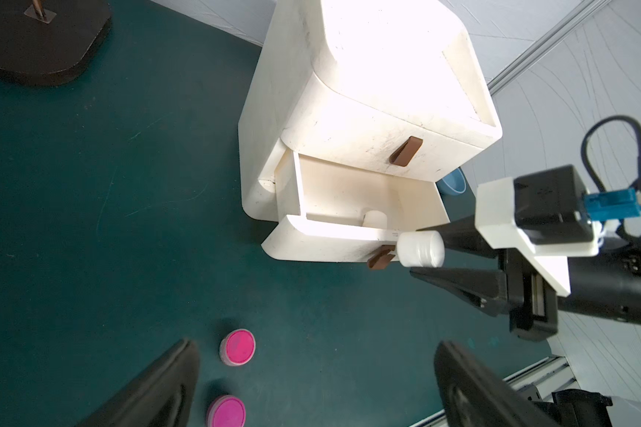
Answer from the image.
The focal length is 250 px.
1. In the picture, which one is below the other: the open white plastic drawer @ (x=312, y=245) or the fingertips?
the fingertips
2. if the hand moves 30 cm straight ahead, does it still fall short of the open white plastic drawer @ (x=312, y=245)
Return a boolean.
false
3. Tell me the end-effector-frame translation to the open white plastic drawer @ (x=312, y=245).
0.6 cm to the left, then 4.6 cm down, then 14.1 cm forward
